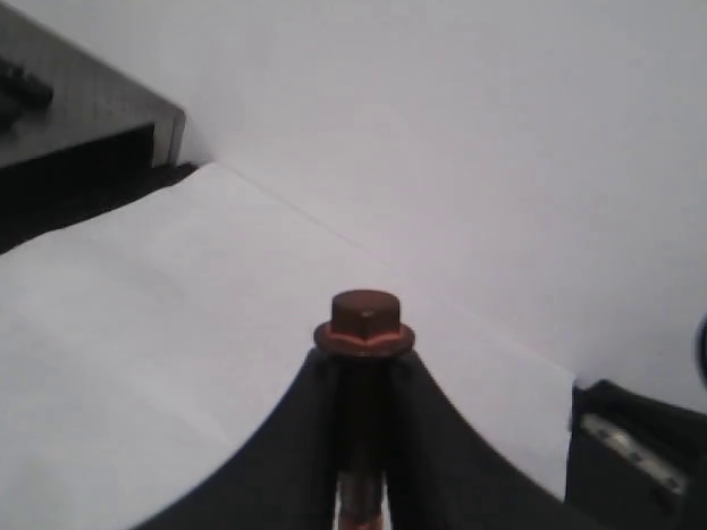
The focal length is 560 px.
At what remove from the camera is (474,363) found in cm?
61.9

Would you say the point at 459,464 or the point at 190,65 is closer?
the point at 459,464

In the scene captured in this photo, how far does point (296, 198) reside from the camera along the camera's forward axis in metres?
0.670

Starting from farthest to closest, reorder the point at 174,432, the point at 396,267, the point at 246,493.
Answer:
the point at 396,267, the point at 174,432, the point at 246,493

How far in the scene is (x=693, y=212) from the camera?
49.4 cm

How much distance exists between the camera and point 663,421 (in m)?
0.615

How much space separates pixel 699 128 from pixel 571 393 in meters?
0.315

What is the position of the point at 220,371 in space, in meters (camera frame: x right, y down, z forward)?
(-0.124, 0.100, 0.530)

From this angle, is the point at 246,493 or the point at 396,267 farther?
the point at 396,267

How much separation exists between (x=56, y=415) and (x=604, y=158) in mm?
515

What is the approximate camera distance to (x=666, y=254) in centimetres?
52.1

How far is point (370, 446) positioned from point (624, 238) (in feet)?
1.625

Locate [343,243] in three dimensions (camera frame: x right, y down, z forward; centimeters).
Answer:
(-1.3, -2.8, 71.2)

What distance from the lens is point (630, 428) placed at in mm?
633

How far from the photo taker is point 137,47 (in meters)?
0.680

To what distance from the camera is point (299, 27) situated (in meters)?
0.584

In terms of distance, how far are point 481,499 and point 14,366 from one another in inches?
20.02

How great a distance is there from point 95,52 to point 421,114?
44.2cm

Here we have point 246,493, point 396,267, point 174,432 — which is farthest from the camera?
point 396,267

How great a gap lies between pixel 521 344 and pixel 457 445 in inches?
22.66

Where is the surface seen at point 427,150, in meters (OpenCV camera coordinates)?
(0.077, -0.119, 0.579)

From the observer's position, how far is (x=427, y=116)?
56.4 cm
